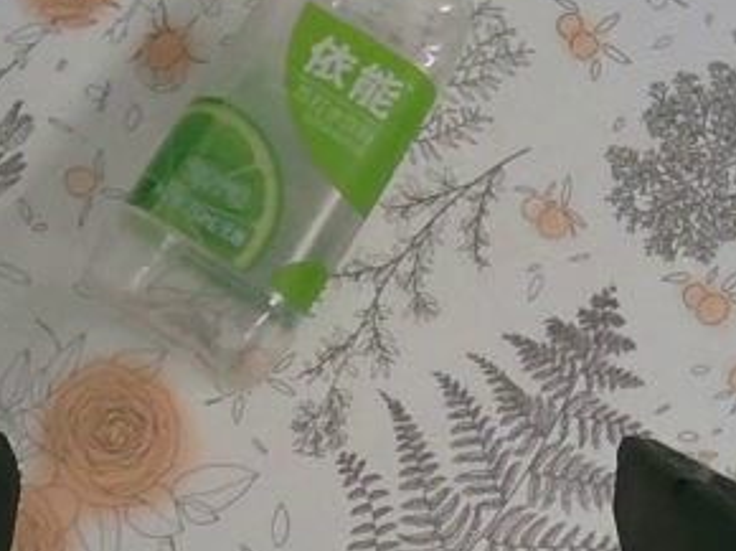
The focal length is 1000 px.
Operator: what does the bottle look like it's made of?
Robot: it looks like it's made of clear plastic.
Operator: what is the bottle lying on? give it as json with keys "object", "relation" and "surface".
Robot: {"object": "bottle", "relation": "on", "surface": "floral-patterned cloth or sheet"}
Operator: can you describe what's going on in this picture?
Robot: a clear bottle with a green label showing a citrus slice is lying on a pale surface printed with orange flowers, berries and grey fern-like plants. dark gripper tips poke in at the lower left and right edges. nothing is being held right now.
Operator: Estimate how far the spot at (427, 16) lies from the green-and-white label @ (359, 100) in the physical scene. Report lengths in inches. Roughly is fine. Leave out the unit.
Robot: 3
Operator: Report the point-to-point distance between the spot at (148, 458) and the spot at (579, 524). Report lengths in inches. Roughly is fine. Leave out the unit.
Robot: 5
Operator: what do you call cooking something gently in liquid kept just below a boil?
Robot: simmering
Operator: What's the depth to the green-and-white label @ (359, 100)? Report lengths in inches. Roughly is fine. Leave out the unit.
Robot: 10
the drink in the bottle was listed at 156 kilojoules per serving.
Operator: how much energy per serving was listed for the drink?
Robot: 156 kilojoules
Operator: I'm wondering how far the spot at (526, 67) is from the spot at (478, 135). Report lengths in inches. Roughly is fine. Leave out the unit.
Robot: 1
